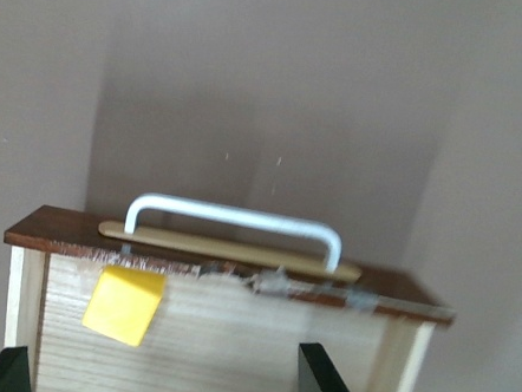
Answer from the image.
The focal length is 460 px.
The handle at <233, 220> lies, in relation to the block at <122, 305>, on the right side of it in the image.
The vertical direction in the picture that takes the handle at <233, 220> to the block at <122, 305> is down.
